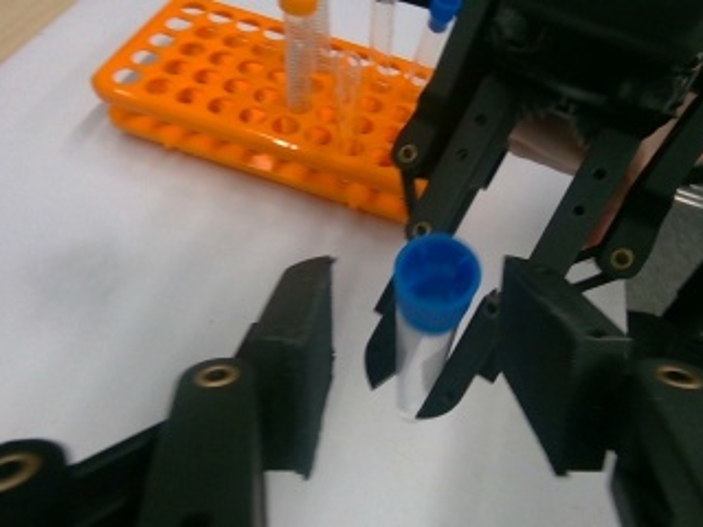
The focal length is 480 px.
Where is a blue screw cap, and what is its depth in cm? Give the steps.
Location: (436, 268)
Edges: (437, 236), (437, 332)
Size in pixels = 332 − 236 = 96 px
Real size ≈ 2.0 cm
Distance from the camera = focal length × real size / size in pixels = 480 × 2.0 / 96 = 10.0 cm
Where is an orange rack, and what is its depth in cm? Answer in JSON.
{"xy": [190, 82], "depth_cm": 31.6}
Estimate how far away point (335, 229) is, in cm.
32.8
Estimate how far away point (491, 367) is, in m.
0.138
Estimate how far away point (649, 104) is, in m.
0.109
